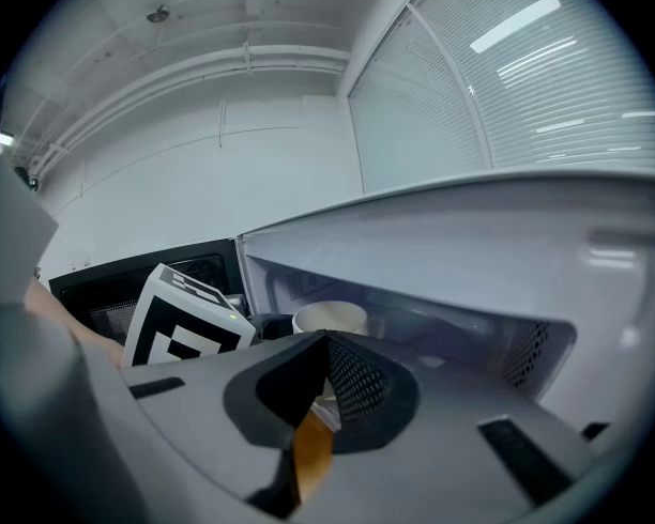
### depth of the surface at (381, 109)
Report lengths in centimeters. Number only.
94.2

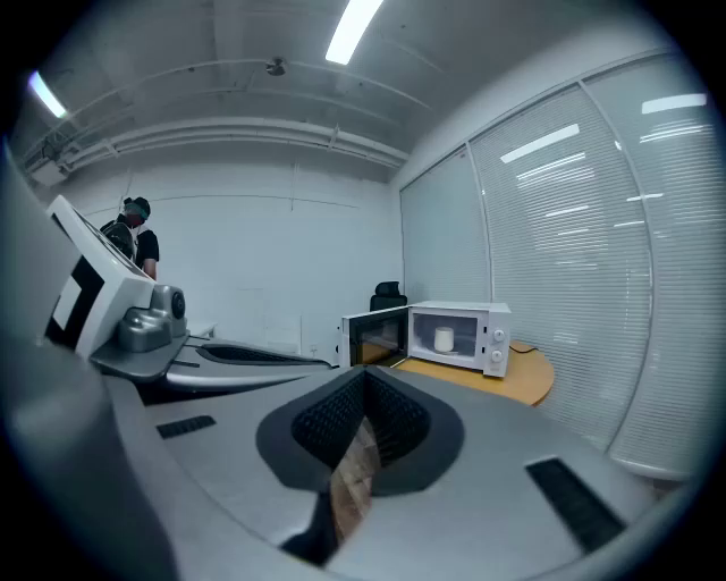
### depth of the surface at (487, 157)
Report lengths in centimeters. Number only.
106.3

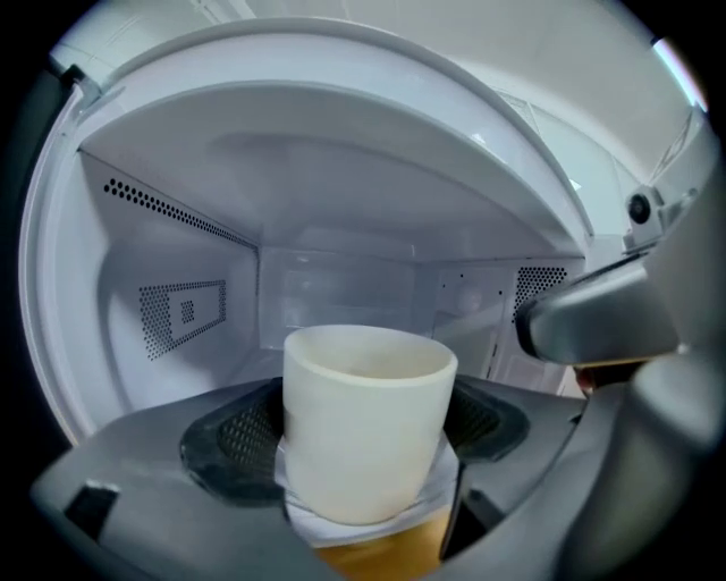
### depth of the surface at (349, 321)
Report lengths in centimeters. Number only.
31.8

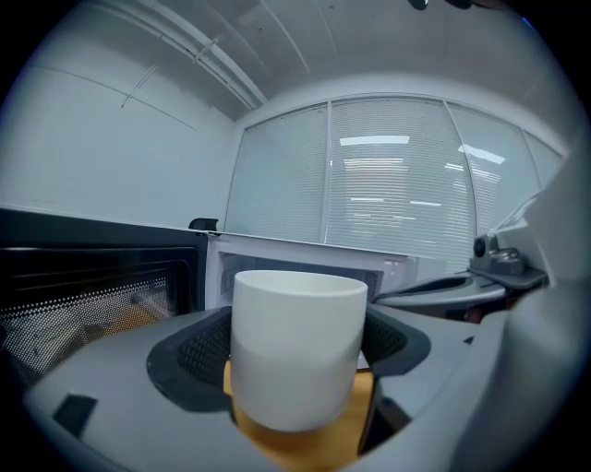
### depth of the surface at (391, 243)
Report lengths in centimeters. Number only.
82.2

